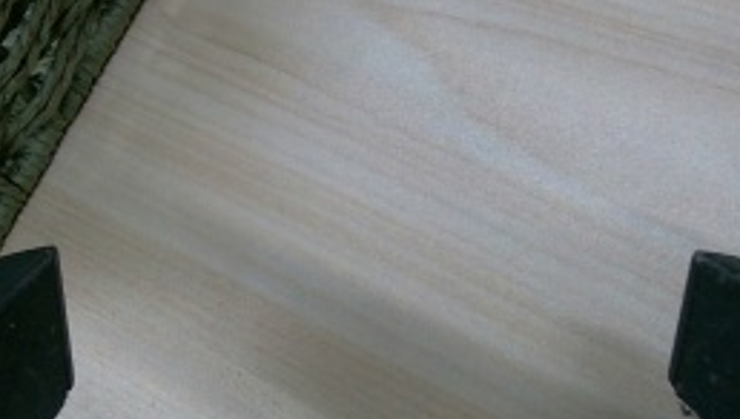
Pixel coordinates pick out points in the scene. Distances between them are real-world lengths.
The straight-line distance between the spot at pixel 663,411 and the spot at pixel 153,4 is 0.148 m.
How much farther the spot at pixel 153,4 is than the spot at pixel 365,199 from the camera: 0.022 m.
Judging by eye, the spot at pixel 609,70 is 0.135 m from the camera.
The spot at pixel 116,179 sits 0.147 m from the camera.
